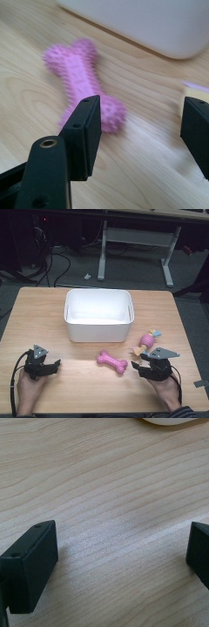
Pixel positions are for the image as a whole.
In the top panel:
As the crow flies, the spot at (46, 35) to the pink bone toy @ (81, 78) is 13cm.
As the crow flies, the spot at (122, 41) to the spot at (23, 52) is 13cm.
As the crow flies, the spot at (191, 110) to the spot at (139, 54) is 15cm.
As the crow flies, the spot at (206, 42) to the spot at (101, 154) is 16cm.
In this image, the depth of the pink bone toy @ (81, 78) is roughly 18cm.
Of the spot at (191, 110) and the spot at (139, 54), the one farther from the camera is the spot at (139, 54).
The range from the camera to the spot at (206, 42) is 19cm.
